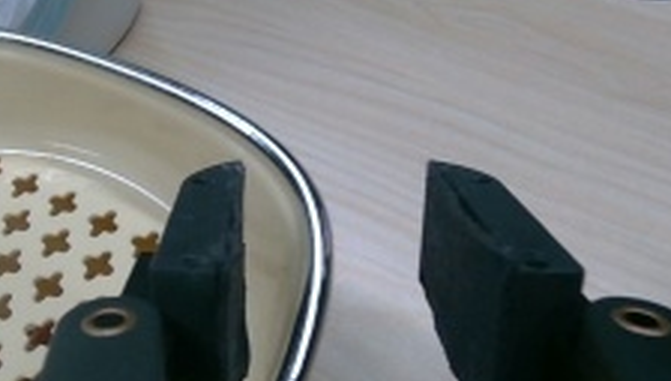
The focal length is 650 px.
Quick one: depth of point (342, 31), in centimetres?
Roughly 34.6 cm.
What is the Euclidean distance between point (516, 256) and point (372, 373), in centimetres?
Roughly 16.5 cm.
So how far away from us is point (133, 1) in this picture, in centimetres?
The depth is 34.7 cm.
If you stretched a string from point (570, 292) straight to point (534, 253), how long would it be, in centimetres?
Close to 0.6 cm.
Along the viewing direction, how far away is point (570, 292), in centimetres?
The depth is 7.5 cm.
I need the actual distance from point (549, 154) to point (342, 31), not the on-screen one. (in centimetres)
I'd say 12.5 cm.
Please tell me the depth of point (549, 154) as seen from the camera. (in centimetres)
29.3 cm from the camera.
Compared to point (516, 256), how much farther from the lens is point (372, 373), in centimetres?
Around 15.5 cm deeper.
